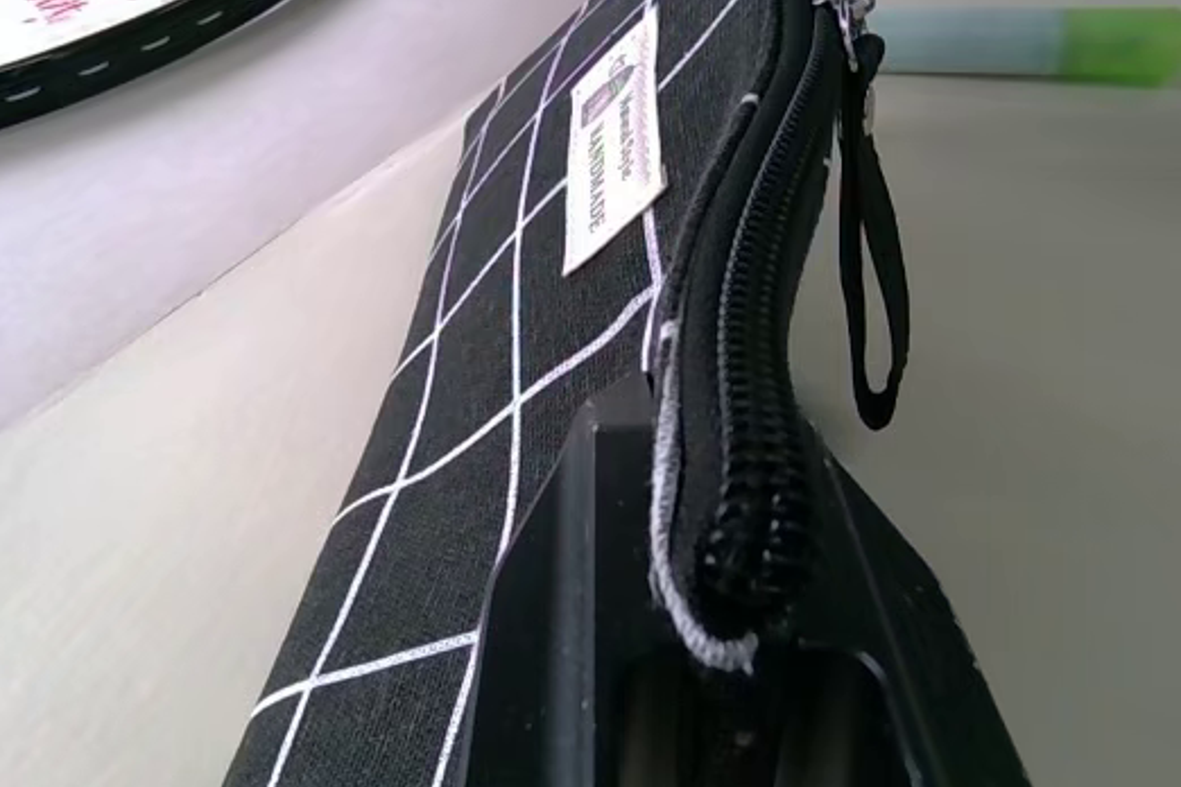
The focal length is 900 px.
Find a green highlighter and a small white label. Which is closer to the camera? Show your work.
Green highlighter: at (1127, 46), depth ≈ 26.0 cm
Small white label: at (614, 163), depth ≈ 14.3 cm
Depths: 14.3 < 26.0
Answer: small white label
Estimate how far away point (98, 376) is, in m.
0.196
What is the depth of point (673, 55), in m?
0.144
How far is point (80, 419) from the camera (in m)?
0.187
